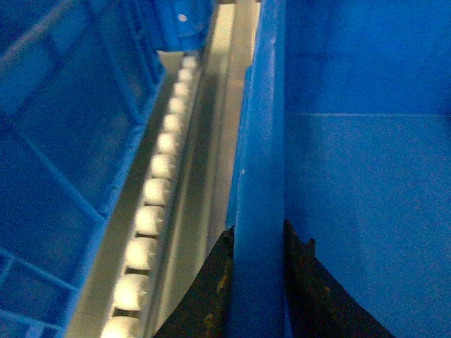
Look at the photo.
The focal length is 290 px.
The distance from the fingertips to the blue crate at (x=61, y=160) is 18.8 centimetres.
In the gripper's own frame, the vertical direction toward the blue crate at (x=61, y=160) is down.
